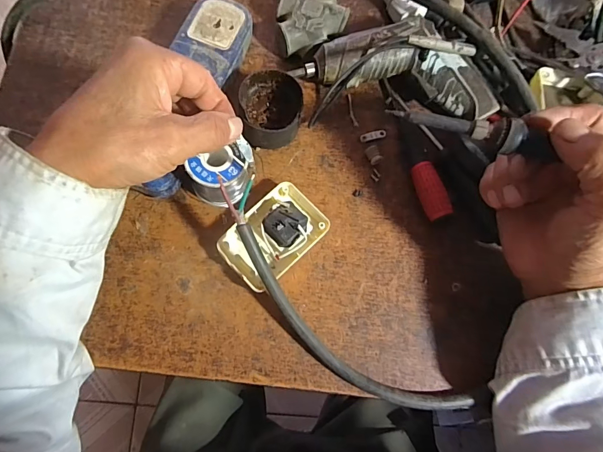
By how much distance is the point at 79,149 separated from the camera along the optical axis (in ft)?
0.622

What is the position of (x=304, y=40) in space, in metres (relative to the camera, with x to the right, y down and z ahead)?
(0.001, -0.176, 0.363)

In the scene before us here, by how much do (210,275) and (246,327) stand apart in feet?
0.178

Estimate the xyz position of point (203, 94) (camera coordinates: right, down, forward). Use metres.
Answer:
(-0.067, -0.090, 0.252)

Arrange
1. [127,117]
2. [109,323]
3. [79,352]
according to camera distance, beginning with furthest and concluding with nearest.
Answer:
1. [109,323]
2. [79,352]
3. [127,117]

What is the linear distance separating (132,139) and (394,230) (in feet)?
0.787

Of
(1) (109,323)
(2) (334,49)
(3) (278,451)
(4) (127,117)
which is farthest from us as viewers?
(3) (278,451)

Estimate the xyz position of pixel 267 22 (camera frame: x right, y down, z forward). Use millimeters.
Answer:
(-38, -213, 397)

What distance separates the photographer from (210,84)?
25.2 centimetres

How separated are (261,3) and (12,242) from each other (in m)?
0.346

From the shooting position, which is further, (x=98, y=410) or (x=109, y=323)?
(x=98, y=410)

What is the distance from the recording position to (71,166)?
190 millimetres

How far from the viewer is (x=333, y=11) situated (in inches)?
14.68

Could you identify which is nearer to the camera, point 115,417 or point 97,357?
point 97,357

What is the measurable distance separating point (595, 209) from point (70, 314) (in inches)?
12.92

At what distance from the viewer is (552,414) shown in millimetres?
273

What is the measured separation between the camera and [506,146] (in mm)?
255

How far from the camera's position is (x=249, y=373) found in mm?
301

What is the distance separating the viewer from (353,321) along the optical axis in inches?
12.76

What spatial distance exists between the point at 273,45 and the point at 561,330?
13.86 inches

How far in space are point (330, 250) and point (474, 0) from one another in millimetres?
319

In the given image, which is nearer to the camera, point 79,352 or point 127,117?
point 127,117

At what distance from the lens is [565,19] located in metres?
0.435
